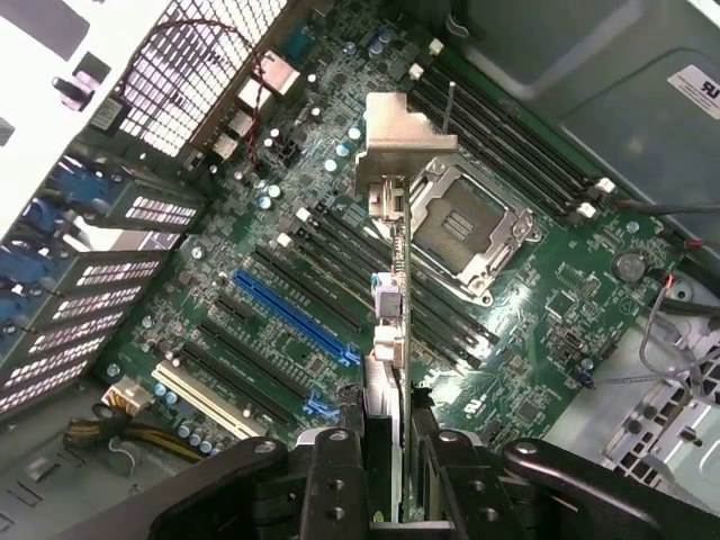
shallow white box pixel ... Not visible.
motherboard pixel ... [541, 293]
